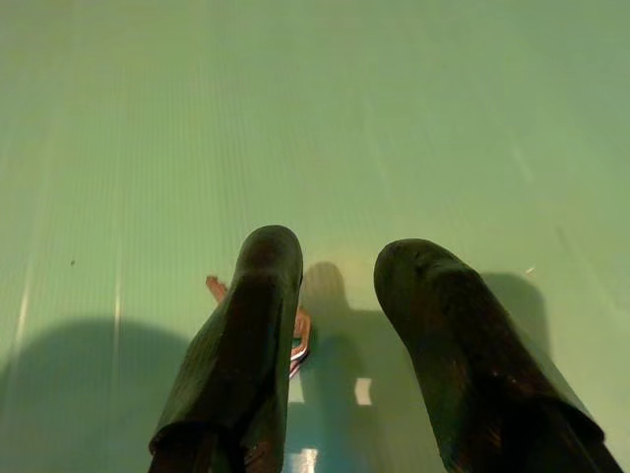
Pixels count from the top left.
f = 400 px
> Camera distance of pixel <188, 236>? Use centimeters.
17.0 centimetres
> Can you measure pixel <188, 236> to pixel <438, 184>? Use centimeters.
10.7 centimetres
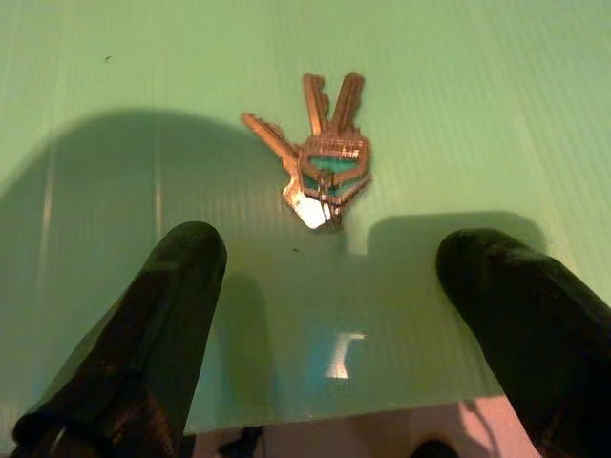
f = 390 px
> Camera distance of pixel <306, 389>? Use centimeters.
10.1 centimetres
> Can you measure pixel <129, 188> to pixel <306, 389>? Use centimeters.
8.7 centimetres
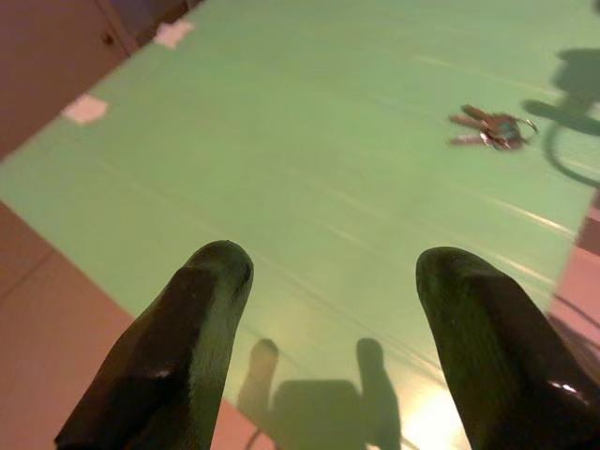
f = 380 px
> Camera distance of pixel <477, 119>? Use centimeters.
30.0 centimetres
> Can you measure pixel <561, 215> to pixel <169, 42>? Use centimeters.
43.8 centimetres
